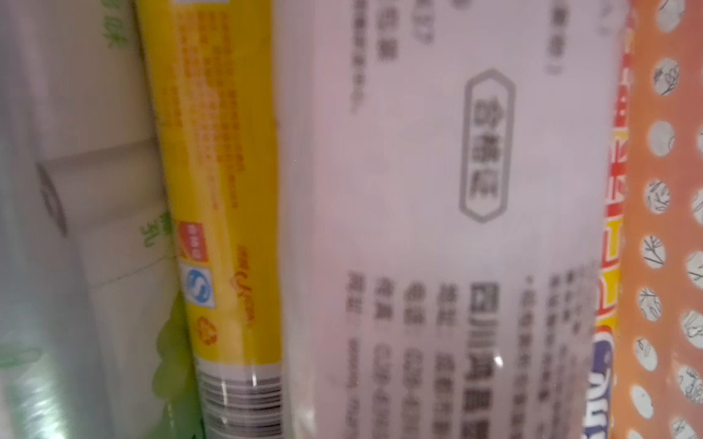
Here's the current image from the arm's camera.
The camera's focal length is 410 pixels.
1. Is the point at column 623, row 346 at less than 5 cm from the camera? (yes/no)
no
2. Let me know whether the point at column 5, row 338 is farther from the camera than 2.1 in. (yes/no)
yes
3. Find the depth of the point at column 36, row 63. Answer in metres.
roughly 0.086 m
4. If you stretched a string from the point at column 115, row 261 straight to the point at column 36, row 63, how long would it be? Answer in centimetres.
roughly 3.7 cm
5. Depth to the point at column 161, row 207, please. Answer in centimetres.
roughly 10.3 cm
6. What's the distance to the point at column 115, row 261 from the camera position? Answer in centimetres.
roughly 9.7 cm
